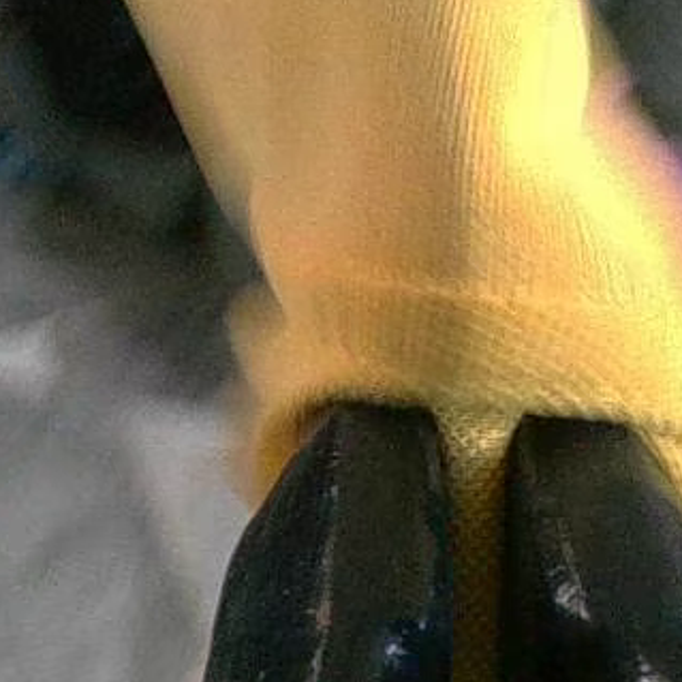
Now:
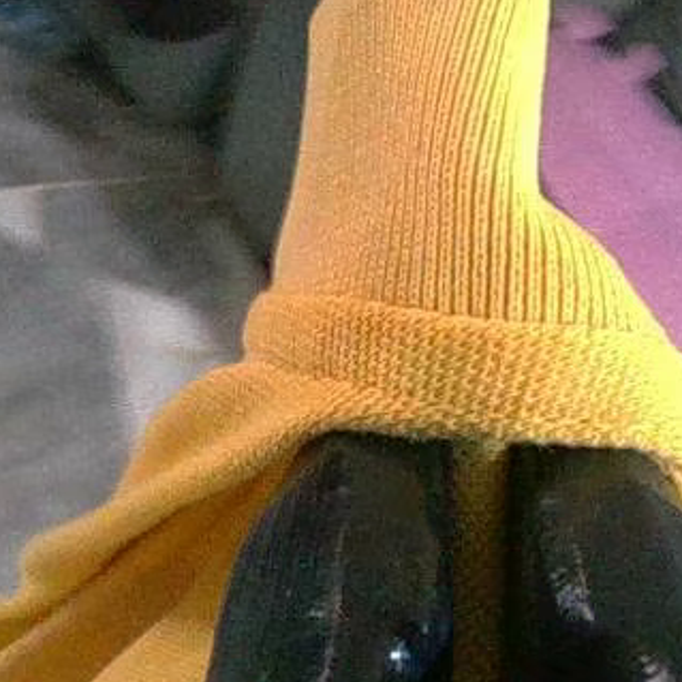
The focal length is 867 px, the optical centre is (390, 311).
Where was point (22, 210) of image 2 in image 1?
[40, 344]
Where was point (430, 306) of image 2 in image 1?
moved
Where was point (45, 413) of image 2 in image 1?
[88, 549]
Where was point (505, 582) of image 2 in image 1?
on the gripper
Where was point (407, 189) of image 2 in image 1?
moved
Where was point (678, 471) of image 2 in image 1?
on the gripper
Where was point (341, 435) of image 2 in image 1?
on the gripper
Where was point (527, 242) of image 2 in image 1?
moved
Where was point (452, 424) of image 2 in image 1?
moved
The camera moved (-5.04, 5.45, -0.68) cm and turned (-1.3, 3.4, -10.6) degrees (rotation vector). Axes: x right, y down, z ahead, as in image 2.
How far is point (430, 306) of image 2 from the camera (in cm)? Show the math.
Same point in image 1: it moved, so can't triangulate
Estimated depth: about 8.0 cm
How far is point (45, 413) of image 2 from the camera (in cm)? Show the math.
Same point in image 1: (88, 549)
Lens distortion: small
Without the rotation = (88, 549) rotated by (1.3, -3.4, 10.6) degrees = (-7, 468)
Parallax in y = 468 - 413 = 55 px
Pixels from centre = 468 - 311 = 157 px
Depth = (focal length * move down - pixels from centre * move ahead) / parallax = (867 * 5.45 - 157 * (-0.68)) / 55 = (4725.15 - (-106.76)) / 55 = 4831.91 / 55 = 87.9 cm
